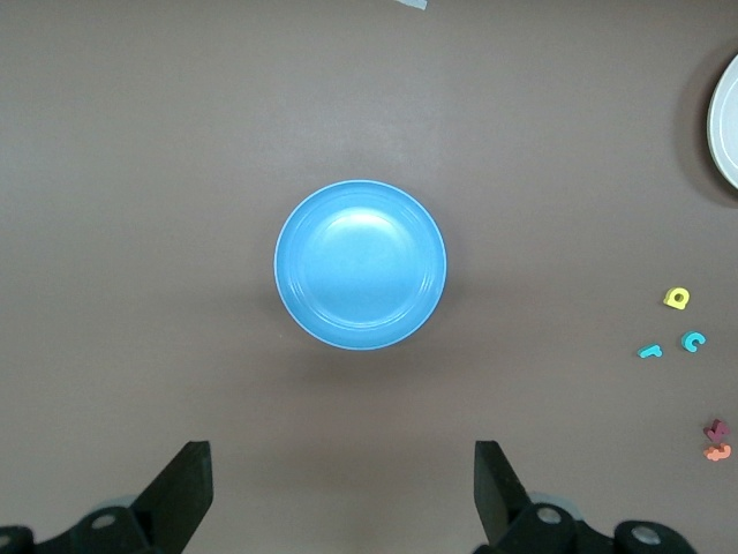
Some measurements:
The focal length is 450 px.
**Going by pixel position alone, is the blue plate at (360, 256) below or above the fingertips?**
above

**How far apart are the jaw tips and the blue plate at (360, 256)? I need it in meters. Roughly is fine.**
0.38 m

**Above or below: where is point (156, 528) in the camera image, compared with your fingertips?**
below

